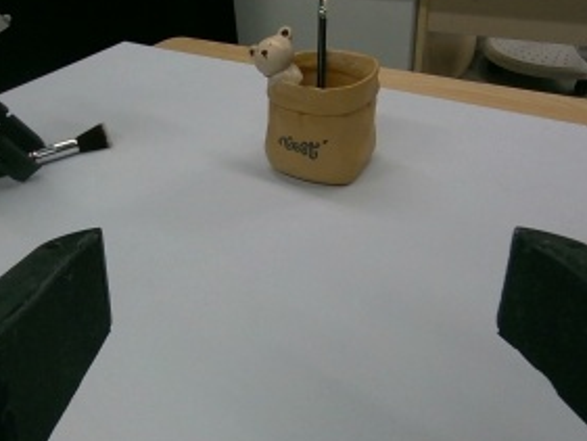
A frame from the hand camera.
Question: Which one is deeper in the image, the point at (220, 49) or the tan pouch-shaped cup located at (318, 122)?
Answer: point at (220, 49)

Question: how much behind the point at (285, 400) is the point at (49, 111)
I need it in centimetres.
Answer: 28.0

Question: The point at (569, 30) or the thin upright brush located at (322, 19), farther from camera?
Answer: point at (569, 30)

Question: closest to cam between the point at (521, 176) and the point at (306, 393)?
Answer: point at (306, 393)

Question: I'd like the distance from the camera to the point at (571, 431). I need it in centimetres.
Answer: 19.4

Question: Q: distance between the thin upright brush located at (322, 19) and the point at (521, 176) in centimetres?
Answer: 18.3

